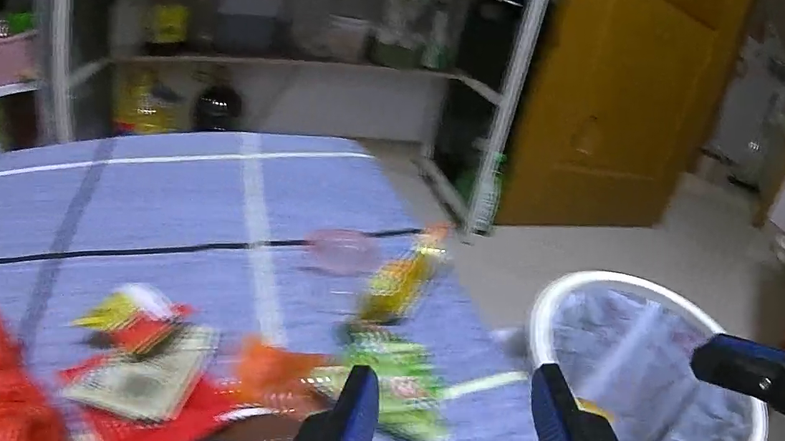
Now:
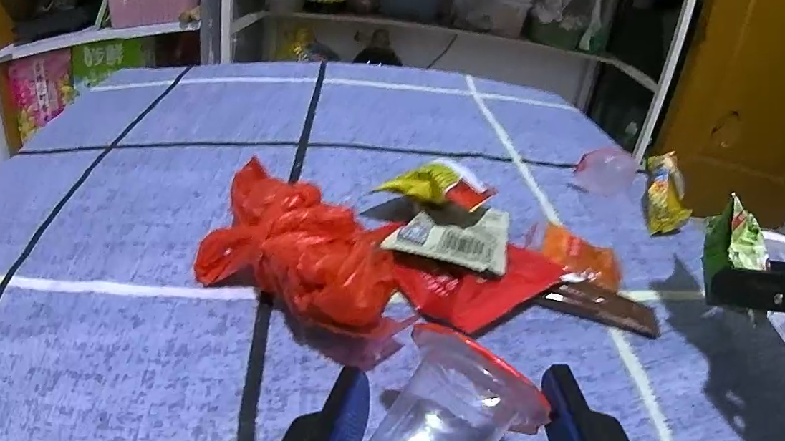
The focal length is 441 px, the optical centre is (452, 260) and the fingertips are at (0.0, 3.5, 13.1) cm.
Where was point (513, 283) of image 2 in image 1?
[187, 423]
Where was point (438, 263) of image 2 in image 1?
[108, 412]
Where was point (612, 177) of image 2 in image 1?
[346, 257]
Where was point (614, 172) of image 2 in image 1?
[347, 253]
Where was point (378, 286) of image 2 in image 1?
out of view
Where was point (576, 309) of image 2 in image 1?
out of view
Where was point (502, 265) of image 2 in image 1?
[171, 406]
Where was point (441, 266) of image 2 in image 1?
[116, 413]
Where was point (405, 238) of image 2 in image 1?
[86, 384]
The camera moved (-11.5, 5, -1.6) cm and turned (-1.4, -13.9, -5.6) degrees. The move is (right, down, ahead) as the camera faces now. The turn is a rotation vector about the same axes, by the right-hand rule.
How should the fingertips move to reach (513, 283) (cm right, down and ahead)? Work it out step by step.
Same point in image 1: (187, 423)
Lens distortion: too large to triangulate
Depth by eye ≈ 19.9 cm
Right of the camera = (x - centre x) * depth / focal length = (513 - 452) * 19.9 / 441 = 2.8 cm
Down from the camera = (y - centre y) * depth / focal length = (283 - 260) * 19.9 / 441 = 1.0 cm
From the fingertips = (right, down, depth) - fingertips = (2.8, 1.0, 19.9) - (0.0, 3.5, 13.1) = (2.8, -2.5, 6.8) cm
Between the fingers? no
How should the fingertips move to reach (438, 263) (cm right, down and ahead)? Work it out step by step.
Same point in image 1: (108, 412)
Lens distortion: too large to triangulate
Depth by eye ≈ 20.1 cm
Right of the camera = (x - centre x) * depth / focal length = (438 - 452) * 20.1 / 441 = -0.6 cm
Down from the camera = (y - centre y) * depth / focal length = (263 - 260) * 20.1 / 441 = 0.1 cm
From the fingertips = (right, down, depth) - fingertips = (-0.6, 0.1, 20.1) - (0.0, 3.5, 13.1) = (-0.6, -3.4, 7.0) cm
Between the fingers? no
